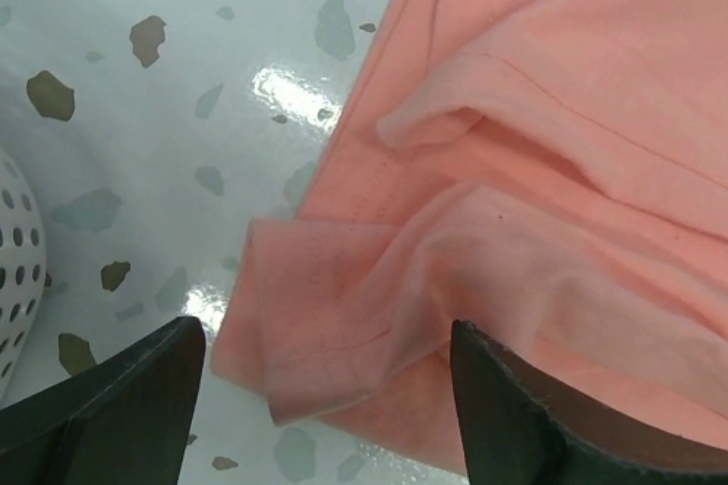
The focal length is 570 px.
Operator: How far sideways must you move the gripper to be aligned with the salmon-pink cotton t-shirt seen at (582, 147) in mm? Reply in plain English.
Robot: Relative to the jaws, the side-to-side position of the salmon-pink cotton t-shirt seen at (582, 147) is 81 mm right.
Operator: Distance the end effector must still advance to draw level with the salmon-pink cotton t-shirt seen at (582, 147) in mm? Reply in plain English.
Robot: Along where the gripper points, the separation between its tips and the salmon-pink cotton t-shirt seen at (582, 147) is 63 mm.
